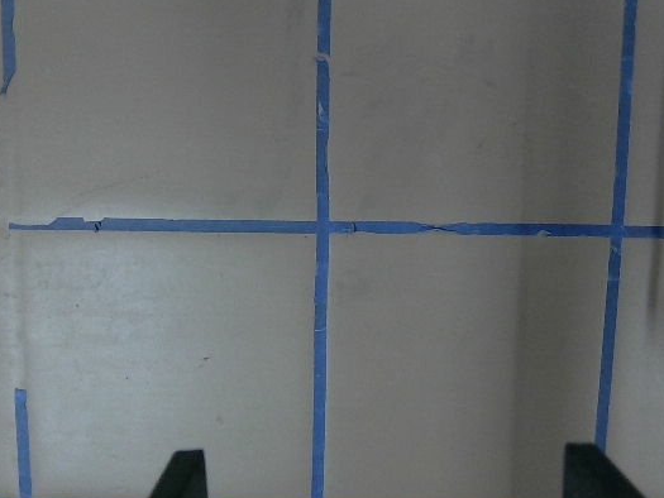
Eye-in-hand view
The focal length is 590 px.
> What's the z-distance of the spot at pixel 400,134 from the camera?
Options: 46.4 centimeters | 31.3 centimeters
46.4 centimeters
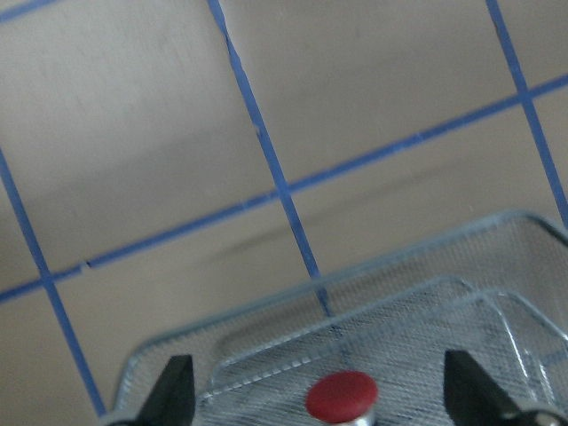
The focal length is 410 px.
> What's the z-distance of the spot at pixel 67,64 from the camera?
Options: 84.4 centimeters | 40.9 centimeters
40.9 centimeters
